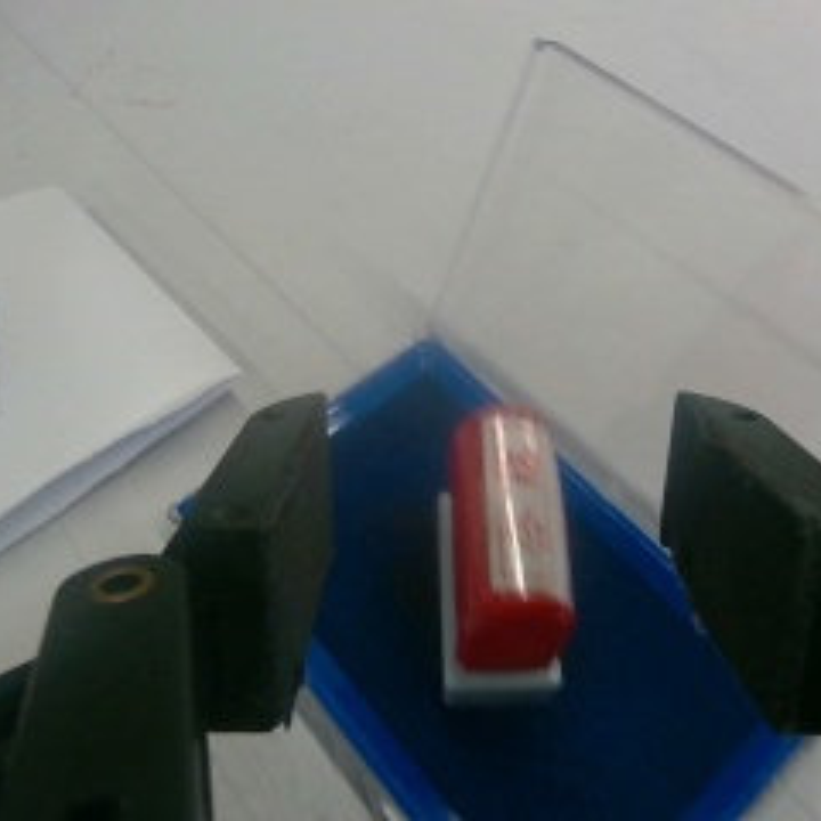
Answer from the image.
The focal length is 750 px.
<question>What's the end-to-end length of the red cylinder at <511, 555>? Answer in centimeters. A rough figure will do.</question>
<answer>Probably 5 cm.</answer>
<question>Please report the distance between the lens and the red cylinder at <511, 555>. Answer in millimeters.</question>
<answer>About 120 mm.</answer>
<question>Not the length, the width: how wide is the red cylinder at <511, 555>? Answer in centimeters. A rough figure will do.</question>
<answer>About 2 cm.</answer>
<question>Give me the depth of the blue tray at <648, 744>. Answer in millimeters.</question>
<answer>156 mm from the camera.</answer>
